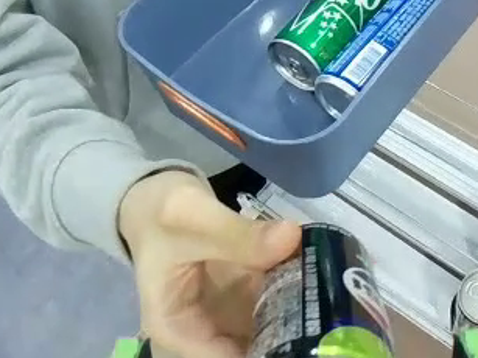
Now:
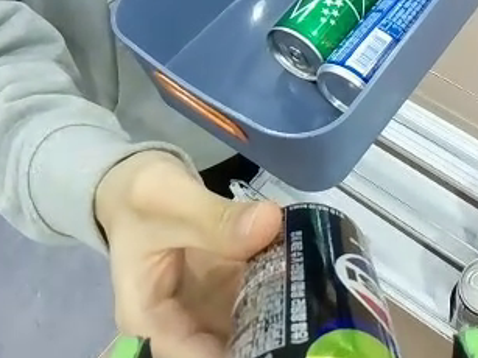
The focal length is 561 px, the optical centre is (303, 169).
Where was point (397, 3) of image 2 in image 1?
[393, 16]
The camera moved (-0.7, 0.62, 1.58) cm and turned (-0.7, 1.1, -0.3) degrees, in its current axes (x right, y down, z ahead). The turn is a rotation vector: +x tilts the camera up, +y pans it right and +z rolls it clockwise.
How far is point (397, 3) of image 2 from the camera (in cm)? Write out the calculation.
In image 1: (393, 16)
Lens distortion: too large to triangulate
Depth: about 38.6 cm
